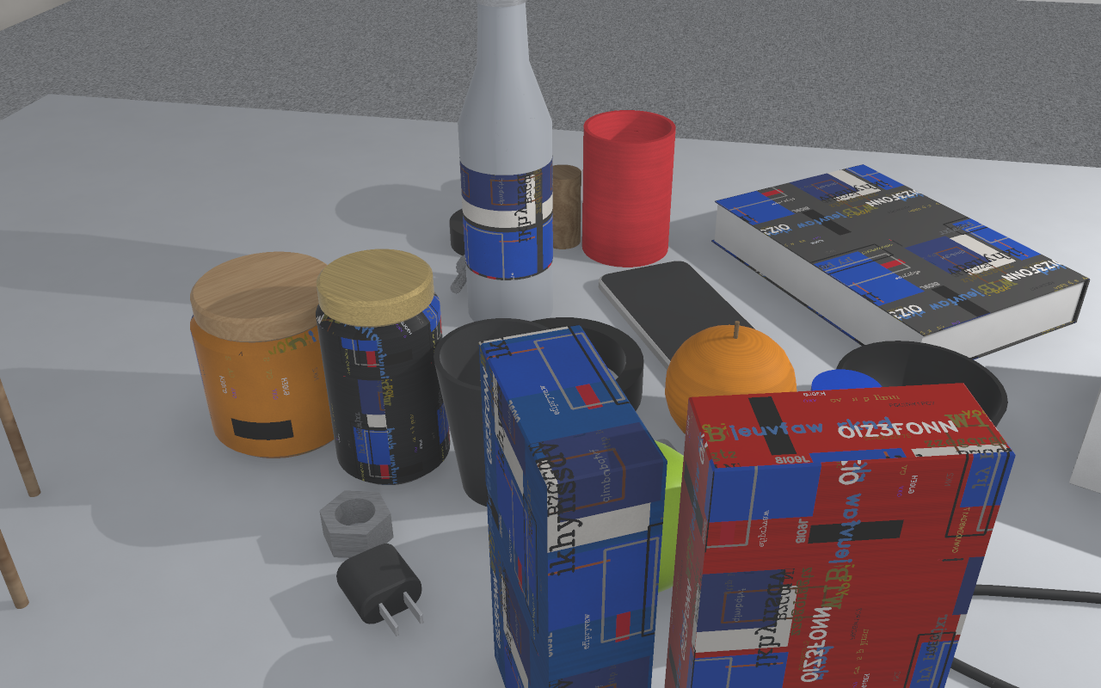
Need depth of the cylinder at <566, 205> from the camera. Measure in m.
0.787
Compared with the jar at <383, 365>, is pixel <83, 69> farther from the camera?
yes
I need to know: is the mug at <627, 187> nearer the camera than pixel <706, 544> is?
no
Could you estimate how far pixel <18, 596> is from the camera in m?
0.494
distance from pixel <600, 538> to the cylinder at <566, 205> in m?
0.486
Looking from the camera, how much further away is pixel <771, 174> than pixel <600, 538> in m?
0.596
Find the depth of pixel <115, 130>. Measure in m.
1.024
